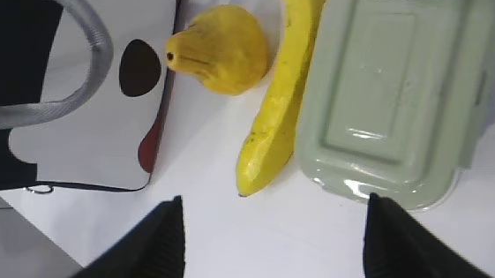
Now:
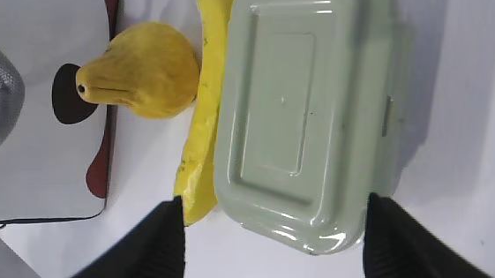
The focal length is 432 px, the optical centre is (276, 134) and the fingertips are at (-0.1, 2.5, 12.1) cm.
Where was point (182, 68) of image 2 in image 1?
[256, 48]
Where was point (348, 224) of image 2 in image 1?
[435, 183]
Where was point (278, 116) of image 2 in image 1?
[372, 86]
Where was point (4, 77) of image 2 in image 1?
[98, 39]
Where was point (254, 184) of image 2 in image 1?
[340, 147]
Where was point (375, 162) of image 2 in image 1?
[467, 128]
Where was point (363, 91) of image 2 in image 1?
[462, 64]
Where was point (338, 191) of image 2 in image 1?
[429, 152]
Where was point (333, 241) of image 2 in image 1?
[420, 198]
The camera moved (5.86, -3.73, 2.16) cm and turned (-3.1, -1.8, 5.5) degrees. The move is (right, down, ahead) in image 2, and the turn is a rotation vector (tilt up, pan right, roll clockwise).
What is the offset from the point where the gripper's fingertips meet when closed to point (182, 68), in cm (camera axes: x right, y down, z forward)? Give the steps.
Same point in image 1: (256, 48)
Lens distortion: small
With the camera's turn undone = (256, 48) rotated by (3.1, 1.8, -5.5) degrees = (260, 25)
Disparity in x = 260 - 182 = 78 px
Pixels from centre = 260 - 276 = -16 px
Depth = (focal length * move right - pixels from centre * move ahead) / disparity = (432 * 5.86 - (-16) * 2.16) / 78 = (2531.52 - (-34.56)) / 78 = 2566.08 / 78 = 32.9 cm
Right of the camera = (x - centre x) * depth / focal length = (182 - 276) * 32.9 / 432 = -7.2 cm
Down from the camera = (y - centre y) * depth / focal length = (68 - 134) * 32.9 / 432 = -5.0 cm
From the fingertips = (right, down, depth) - fingertips = (-7.2, -5.0, 32.9) - (-0.1, 2.5, 12.1) = (-7.1, -7.5, 20.8) cm
Between the fingers? no
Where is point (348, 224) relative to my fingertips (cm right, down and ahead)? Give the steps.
Same point in image 1: (435, 183)
Lens distortion: small
With the camera's turn undone = (435, 183) rotated by (3.1, 1.8, -5.5) degrees = (453, 144)
Disparity in x = 453 - 348 = 105 px
Pixels from centre = 453 - 276 = 177 px
Depth = (focal length * move right - pixels from centre * move ahead) / disparity = (432 * 5.86 - 177 * 2.16) / 105 = (2531.52 - 382.32) / 105 = 2149.2 / 105 = 20.5 cm
Right of the camera = (x - centre x) * depth / focal length = (348 - 276) * 20.5 / 432 = 3.4 cm
Down from the camera = (y - centre y) * depth / focal length = (224 - 134) * 20.5 / 432 = 4.3 cm
From the fingertips = (right, down, depth) - fingertips = (3.4, 4.3, 20.5) - (-0.1, 2.5, 12.1) = (3.5, 1.8, 8.4) cm
Between the fingers? no
